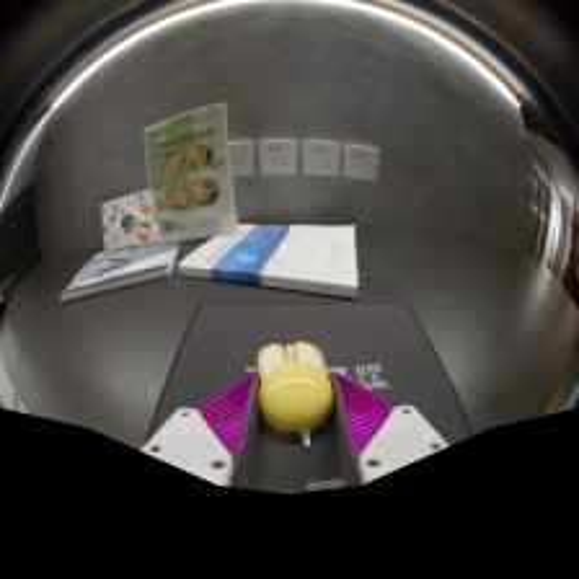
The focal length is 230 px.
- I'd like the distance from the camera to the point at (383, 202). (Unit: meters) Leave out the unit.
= 0.537
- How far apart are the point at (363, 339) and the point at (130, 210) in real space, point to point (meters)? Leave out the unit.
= 0.647
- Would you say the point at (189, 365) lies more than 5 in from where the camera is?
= Yes
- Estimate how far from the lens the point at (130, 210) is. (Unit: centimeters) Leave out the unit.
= 48.8
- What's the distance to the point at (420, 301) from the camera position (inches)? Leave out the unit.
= 12.5
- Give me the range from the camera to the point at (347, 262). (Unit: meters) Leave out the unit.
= 0.363
